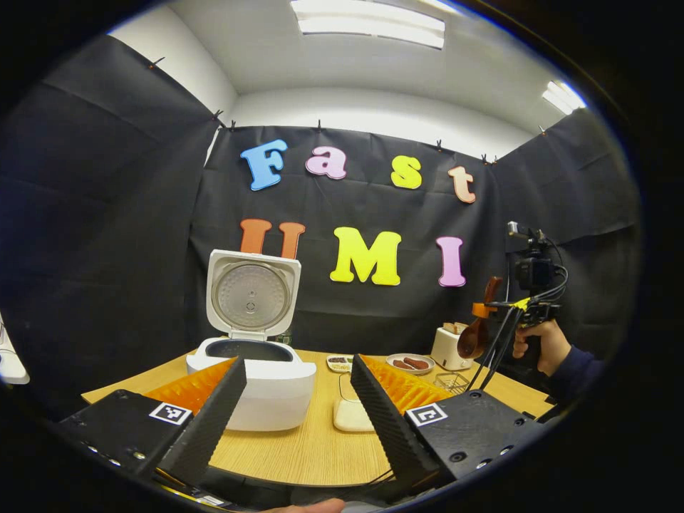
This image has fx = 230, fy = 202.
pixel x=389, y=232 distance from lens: 44.6 inches
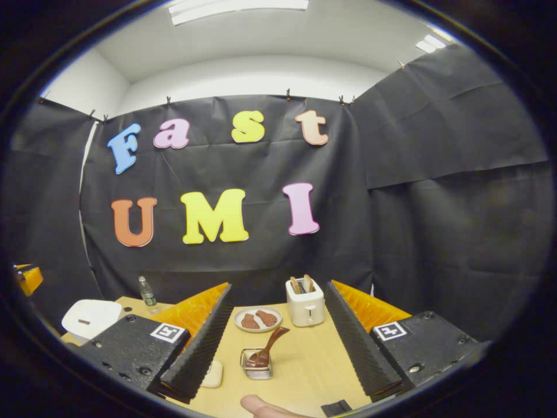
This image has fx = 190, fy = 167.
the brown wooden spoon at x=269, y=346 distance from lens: 13.8 inches
